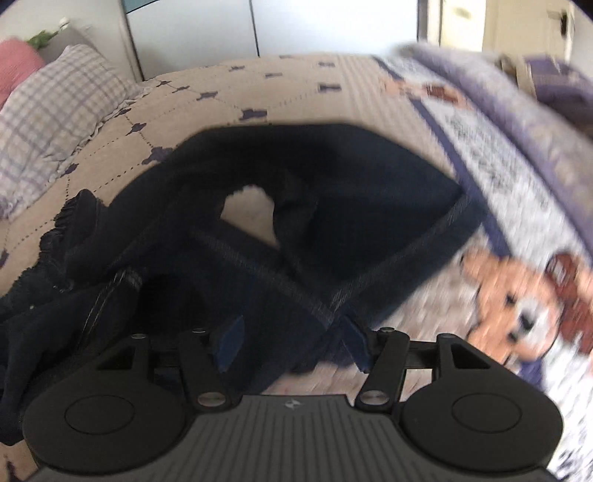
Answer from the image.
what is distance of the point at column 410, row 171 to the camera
25.4 centimeters
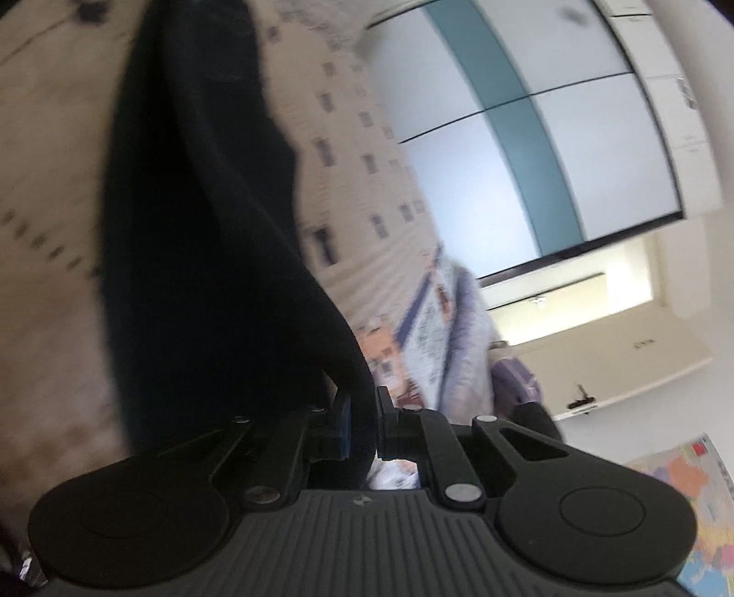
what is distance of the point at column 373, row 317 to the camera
48.3 centimeters
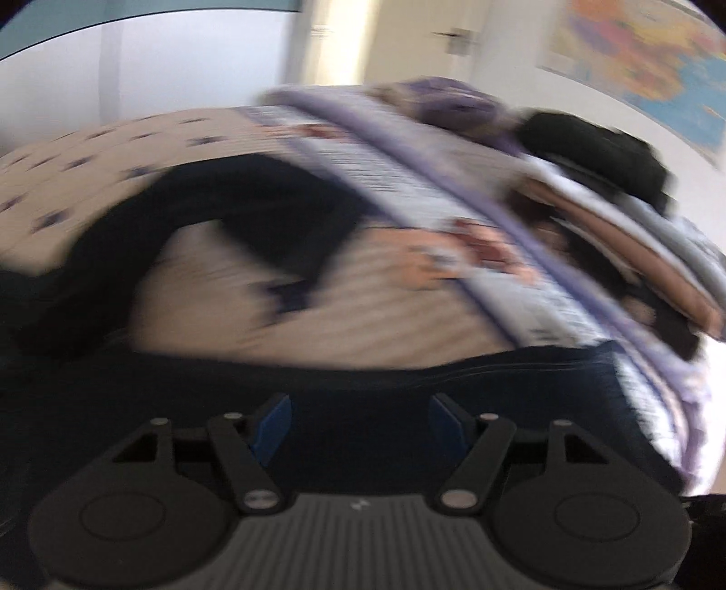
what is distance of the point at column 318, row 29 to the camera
170.2 centimeters
